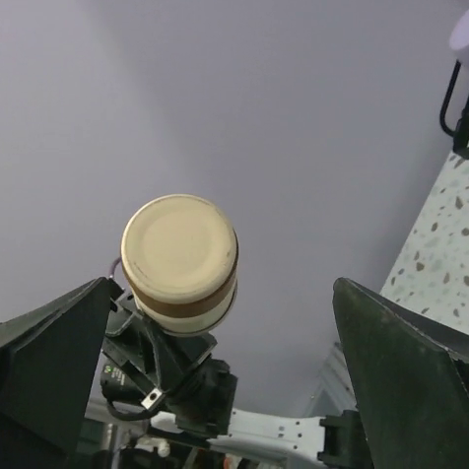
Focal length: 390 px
The distance between the camera and the tan cup at x=178, y=244 comes out to 9 in.
Aligning the TCP with the tan cup at x=178, y=244 requires a shift to the left.
